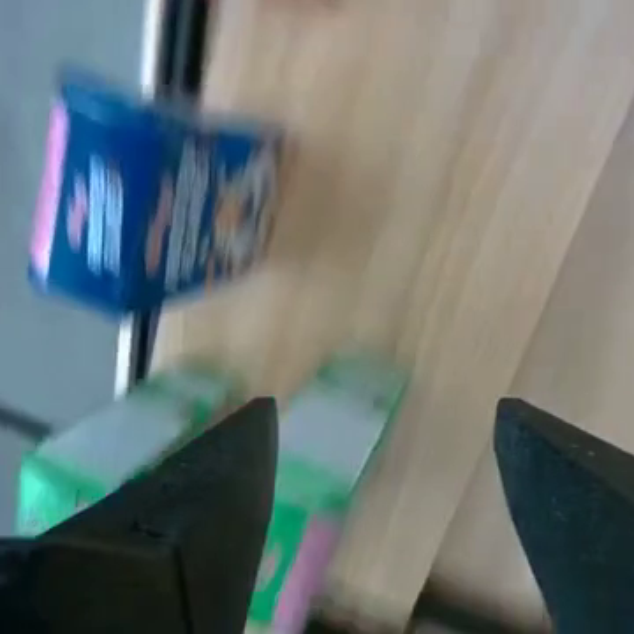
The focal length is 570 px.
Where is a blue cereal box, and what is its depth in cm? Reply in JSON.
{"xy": [152, 213], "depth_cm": 18.8}
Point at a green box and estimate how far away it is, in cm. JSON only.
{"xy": [117, 442], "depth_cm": 24.3}
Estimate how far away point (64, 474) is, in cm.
22.0
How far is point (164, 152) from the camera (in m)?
0.181
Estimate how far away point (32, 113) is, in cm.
133.2
